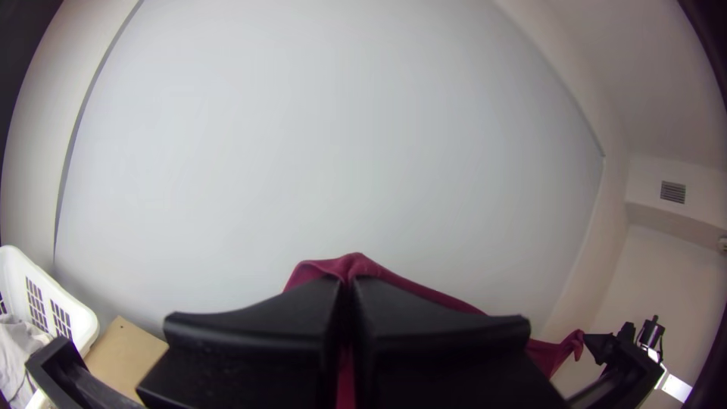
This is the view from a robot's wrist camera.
the surface at (204, 302) camera range (inches): 21
estimated depth of the surface at (383, 242) (inches): 24
estimated 3D distance, the surface at (431, 223) to the surface at (204, 302) (inches): 23
real distance the surface at (187, 193) to the surface at (328, 226) (inches): 13
